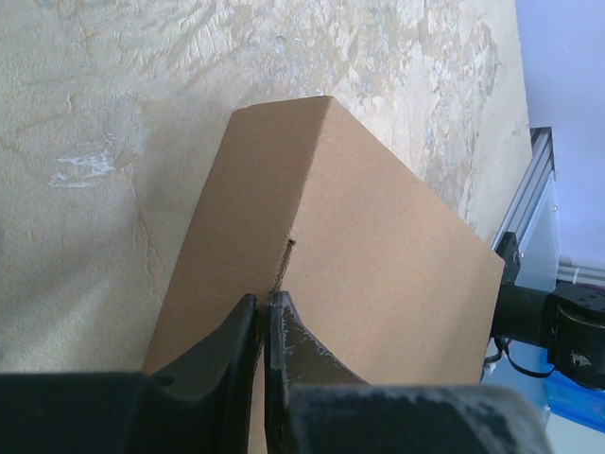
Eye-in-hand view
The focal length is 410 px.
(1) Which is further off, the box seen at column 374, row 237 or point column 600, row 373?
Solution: Point column 600, row 373
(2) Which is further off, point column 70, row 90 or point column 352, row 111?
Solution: Point column 352, row 111
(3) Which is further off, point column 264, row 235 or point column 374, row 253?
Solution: Point column 374, row 253
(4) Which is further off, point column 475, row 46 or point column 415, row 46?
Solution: Point column 475, row 46
